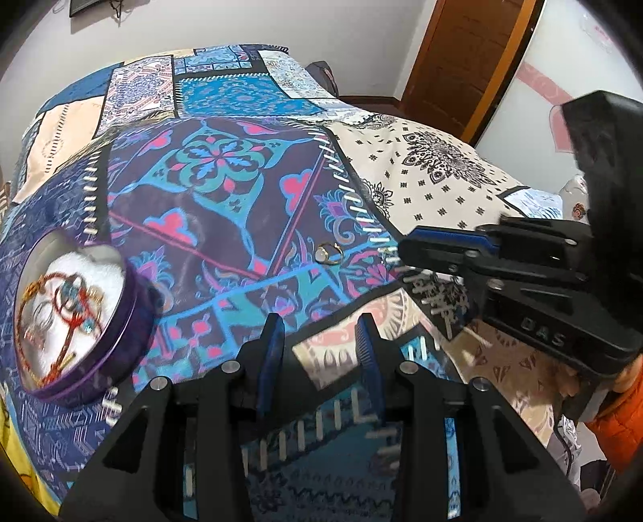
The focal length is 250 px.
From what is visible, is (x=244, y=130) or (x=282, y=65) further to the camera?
(x=282, y=65)

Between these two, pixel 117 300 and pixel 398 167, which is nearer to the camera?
pixel 117 300

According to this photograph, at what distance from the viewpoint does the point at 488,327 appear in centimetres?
13.0

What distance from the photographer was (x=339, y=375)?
0.116m

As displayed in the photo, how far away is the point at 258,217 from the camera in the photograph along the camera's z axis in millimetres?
158

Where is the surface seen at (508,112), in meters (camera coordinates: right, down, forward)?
(0.803, -0.635, 0.693)

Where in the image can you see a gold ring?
(330, 253)

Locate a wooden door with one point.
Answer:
(462, 56)

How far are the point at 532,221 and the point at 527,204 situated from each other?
3.03 inches

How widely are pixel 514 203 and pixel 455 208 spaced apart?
6.6 cm

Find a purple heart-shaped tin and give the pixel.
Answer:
(76, 316)

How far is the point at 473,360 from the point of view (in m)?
0.125

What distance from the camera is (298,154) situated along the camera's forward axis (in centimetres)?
18.6

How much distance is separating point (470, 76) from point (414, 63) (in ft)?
1.792

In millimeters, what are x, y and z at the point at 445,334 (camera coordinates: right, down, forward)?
(75, 46, 134)

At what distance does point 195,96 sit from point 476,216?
1.684ft

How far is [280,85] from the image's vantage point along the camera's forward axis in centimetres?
45.8

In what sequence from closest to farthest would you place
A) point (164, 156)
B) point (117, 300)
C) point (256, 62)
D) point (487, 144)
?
1. point (117, 300)
2. point (164, 156)
3. point (256, 62)
4. point (487, 144)

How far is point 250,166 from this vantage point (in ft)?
0.540

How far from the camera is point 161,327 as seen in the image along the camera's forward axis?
0.353ft
